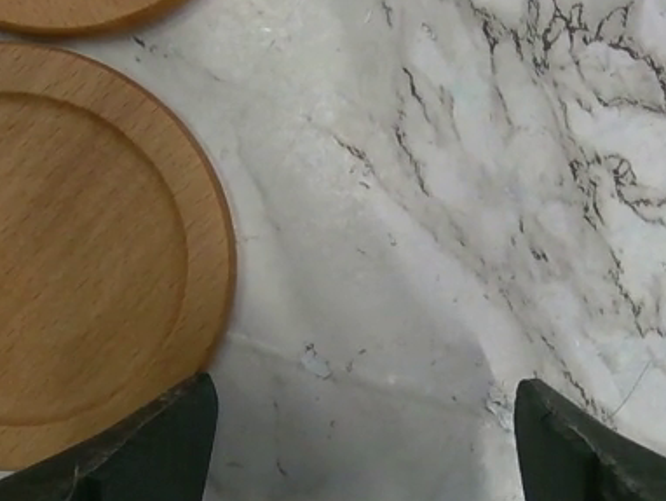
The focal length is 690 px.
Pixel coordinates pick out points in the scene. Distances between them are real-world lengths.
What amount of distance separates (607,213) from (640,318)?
2.7 centimetres

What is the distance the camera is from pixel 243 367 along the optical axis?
0.16 m

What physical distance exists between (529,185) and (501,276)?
0.075ft

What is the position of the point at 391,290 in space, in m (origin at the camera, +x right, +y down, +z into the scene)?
(0.014, 0.010, 0.160)

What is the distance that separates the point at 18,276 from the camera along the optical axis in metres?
0.15

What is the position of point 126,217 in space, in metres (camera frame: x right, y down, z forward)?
(-0.044, -0.007, 0.153)

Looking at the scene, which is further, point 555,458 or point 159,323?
point 159,323

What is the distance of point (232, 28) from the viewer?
0.16 metres

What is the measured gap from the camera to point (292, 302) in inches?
6.25

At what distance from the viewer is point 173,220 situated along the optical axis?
154 millimetres

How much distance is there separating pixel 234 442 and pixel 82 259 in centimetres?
5.3

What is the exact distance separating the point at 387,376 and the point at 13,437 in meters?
0.08

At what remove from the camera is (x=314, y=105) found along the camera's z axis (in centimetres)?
16.1

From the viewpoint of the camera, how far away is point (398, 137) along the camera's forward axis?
16.2cm

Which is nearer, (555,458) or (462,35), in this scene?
(555,458)

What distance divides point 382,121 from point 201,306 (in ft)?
0.19

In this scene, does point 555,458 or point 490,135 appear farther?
point 490,135

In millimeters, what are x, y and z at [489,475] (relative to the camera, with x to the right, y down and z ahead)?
(38, 55, 160)

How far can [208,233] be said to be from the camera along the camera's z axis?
15.3 centimetres

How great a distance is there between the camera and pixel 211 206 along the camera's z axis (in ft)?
0.50

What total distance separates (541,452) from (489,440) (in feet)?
0.15
